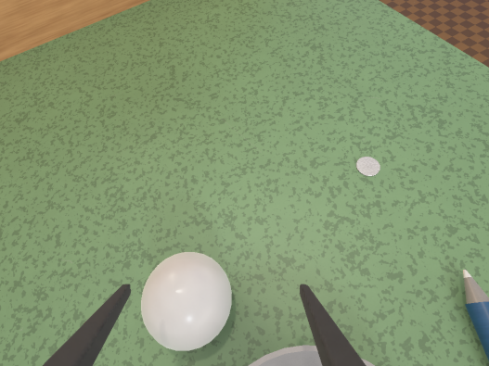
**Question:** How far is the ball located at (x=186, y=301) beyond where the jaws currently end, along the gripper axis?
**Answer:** 4.2 centimetres

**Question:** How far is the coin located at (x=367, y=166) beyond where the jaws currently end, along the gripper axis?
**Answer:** 15.7 centimetres

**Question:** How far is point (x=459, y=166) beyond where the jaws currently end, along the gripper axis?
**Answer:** 14.6 centimetres

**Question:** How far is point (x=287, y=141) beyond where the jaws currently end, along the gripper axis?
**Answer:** 19.3 centimetres

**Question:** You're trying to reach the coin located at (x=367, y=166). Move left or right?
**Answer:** right

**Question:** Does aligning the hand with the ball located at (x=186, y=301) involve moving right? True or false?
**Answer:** false

